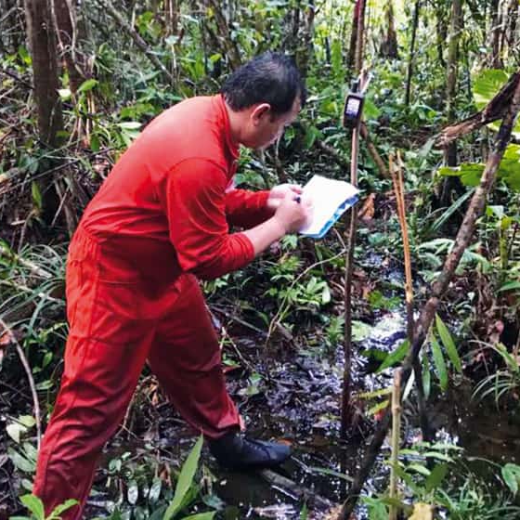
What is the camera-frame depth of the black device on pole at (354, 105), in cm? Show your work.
Edges: (358, 80), (347, 128)
Actual size across the line of sight: about 17.8 cm
Size in the image = sqrt((358 - 347)^2 + (128 - 80)^2) = 49 px
Focal length: about 640 px
Depth = focal length * actual size / size in the image = 640 * 17.8 / 49 = 232.5 cm
